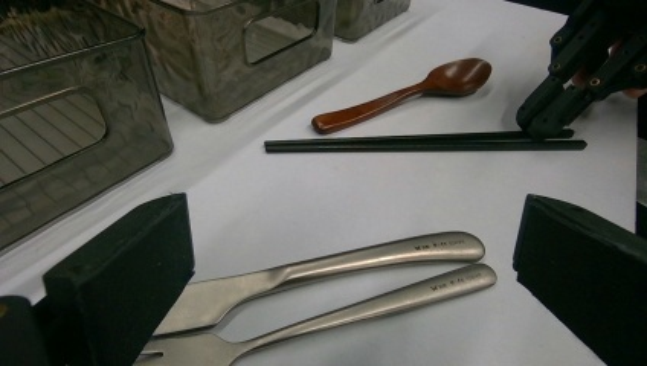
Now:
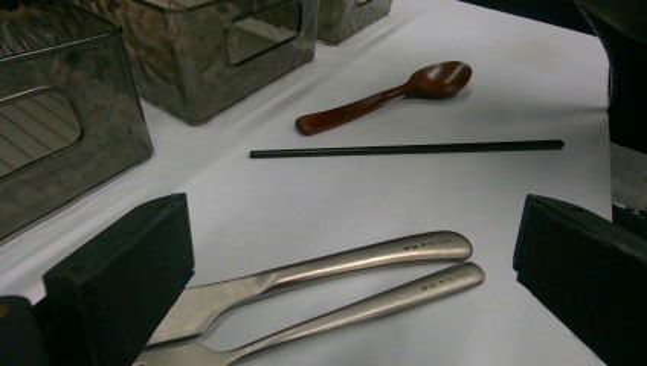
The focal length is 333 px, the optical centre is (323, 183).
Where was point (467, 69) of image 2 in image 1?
[487, 66]
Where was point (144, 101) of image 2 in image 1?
[165, 99]
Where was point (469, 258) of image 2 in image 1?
[481, 259]
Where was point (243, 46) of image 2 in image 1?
[261, 44]
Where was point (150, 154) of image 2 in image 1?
[170, 151]
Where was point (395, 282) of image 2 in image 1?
[406, 282]
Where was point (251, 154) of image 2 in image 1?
[267, 151]
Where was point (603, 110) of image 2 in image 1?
[631, 110]
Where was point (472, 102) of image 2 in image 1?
[491, 100]
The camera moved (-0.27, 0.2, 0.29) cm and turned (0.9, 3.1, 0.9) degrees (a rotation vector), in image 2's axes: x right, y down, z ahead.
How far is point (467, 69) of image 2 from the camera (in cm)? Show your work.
In image 1: (487, 66)
Lens distortion: small
With the camera's turn undone = (487, 66) rotated by (-0.9, -3.1, -0.9) degrees = (463, 72)
Shift in x = 463 - 467 = -4 px, too small to triangulate
Estimated depth ≈ 29.2 cm
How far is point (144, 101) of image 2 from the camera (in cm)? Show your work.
In image 1: (165, 99)
Lens distortion: small
With the camera's turn undone = (165, 99) rotated by (-0.9, -3.1, -0.9) degrees = (142, 105)
Shift in y = 105 - 101 = 4 px, too small to triangulate
Estimated depth ≈ 24.7 cm
